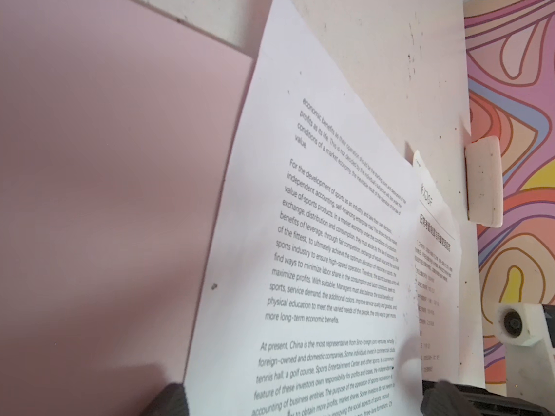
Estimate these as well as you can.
If I'm the end effector, what's the offset to the pale pink plastic folder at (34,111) from my fingertips, in cm?
The fingertips need to go 5.9 cm to the left, 7.5 cm up and 1.4 cm forward.

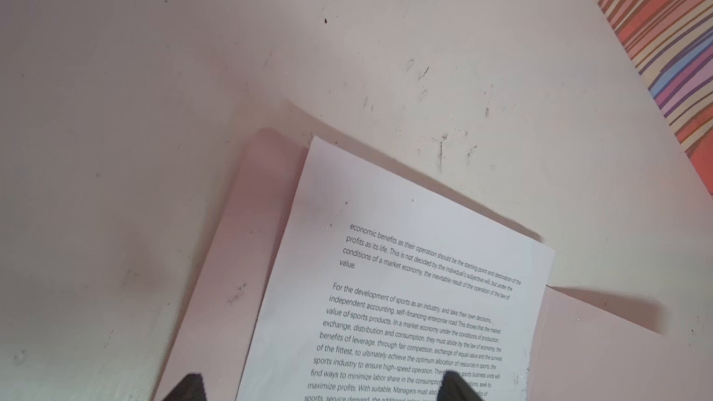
If I'm the end effector, what's the offset to the pale pink plastic folder at (627,399) from my fingertips, in cm?
The fingertips need to go 30.9 cm to the right, 20.2 cm down and 13.5 cm forward.

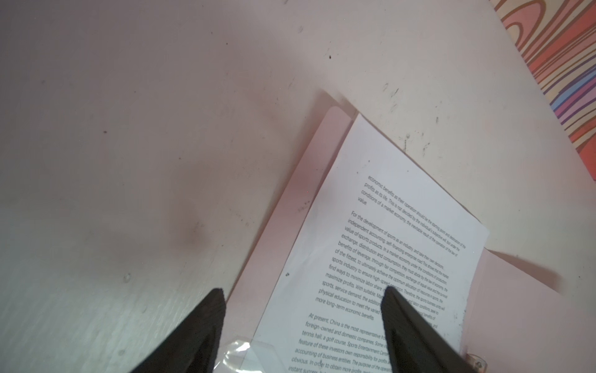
If I'm the end effector, what's the offset to the pale pink plastic folder at (528,333) from my fingertips, in cm?
The fingertips need to go 31.5 cm to the right, 21.2 cm down and 10.3 cm forward.

